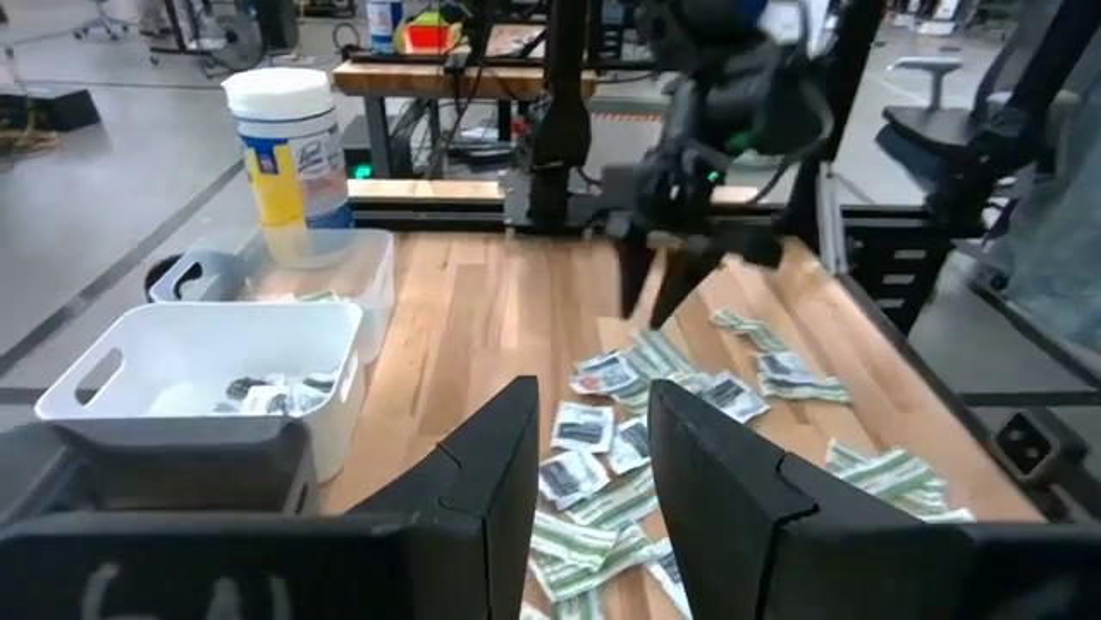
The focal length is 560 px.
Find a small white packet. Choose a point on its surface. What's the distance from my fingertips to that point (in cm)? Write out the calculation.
Where the fingertips would meet: pixel (605, 412), depth ≈ 11.0 cm
Small white packet: pixel (582, 431), depth ≈ 47.3 cm
Ahead = object depth - fingertip depth = 47.3 - 11.0 = 36.3 cm
Right of the fingertips ≈ 1.4 cm
Down from the fingertips ≈ 8.0 cm
Distance = sqrt(ahead^2 + right^2 + down^2) = sqrt(36.3^2 + 1.4^2 + 8.0^2) = 37.2 cm
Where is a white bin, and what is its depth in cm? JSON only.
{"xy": [190, 345], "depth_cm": 48.5}
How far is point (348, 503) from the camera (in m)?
0.409
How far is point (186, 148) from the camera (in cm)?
327.7
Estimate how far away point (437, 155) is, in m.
2.536
